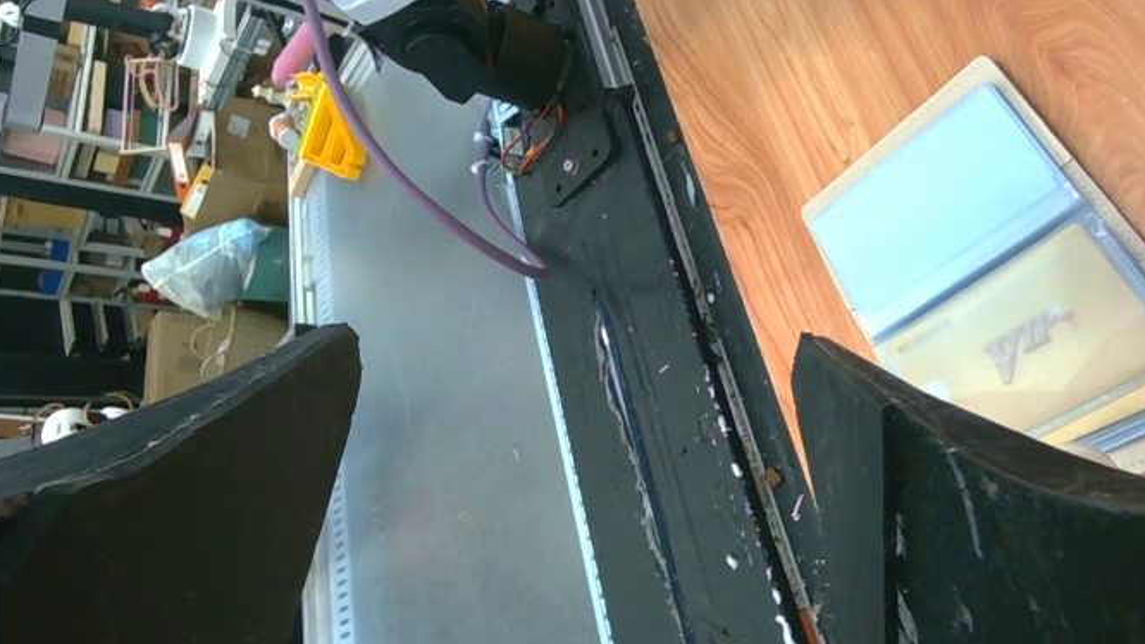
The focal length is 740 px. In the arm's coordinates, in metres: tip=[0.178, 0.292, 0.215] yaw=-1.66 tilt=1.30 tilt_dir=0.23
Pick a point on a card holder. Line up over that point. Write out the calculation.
Card holder: pixel (1016, 278)
Where the gripper would land: (987, 400)
Error right in the picture: about 0.020 m
Error up in the picture: about 0.042 m
Picture right, in the arm's axes = (cos(yaw), sin(yaw)) = (cos(-1.66), sin(-1.66)) = (-0.089, -0.996)
Picture up, in the arm's axes = (-sin(yaw), cos(yaw)) = (0.996, -0.089)
Move = error right * picture right + error up * picture up = 0.020 * (-0.089, -0.996) + 0.042 * (0.996, -0.089) = (0.040, -0.024) m
New position = tip + move = (0.178, 0.292) + (0.040, -0.024) = (0.218, 0.268) m
Distance to move = sqrt(0.040^2 + (-0.024)^2) = 0.047 m
Already lined up (within 0.02 m)? 0.047 >= 0.02, so no
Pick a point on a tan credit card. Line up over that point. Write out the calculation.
Tan credit card: pixel (1051, 334)
Where the gripper would land: (987, 400)
Error right in the picture: about 0.028 m
Error up in the picture: about 0.020 m
Picture right, in the arm's axes = (cos(yaw), sin(yaw)) = (cos(-1.66), sin(-1.66)) = (-0.089, -0.996)
Picture up, in the arm's axes = (-sin(yaw), cos(yaw)) = (0.996, -0.089)
Move = error right * picture right + error up * picture up = 0.028 * (-0.089, -0.996) + 0.020 * (0.996, -0.089) = (0.017, -0.030) m
New position = tip + move = (0.178, 0.292) + (0.017, -0.030) = (0.195, 0.262) m
Distance to move = sqrt(0.017^2 + (-0.030)^2) = 0.034 m
Already lined up (within 0.02 m)? 0.034 >= 0.02, so no
